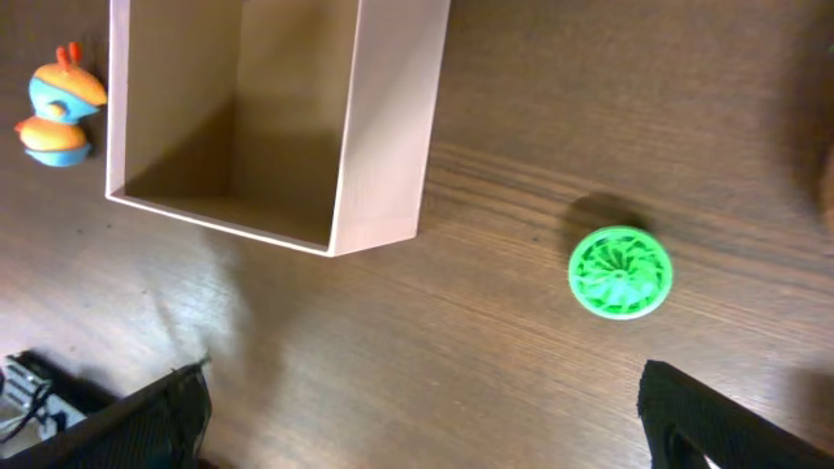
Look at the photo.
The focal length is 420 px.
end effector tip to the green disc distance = 17.8 centimeters
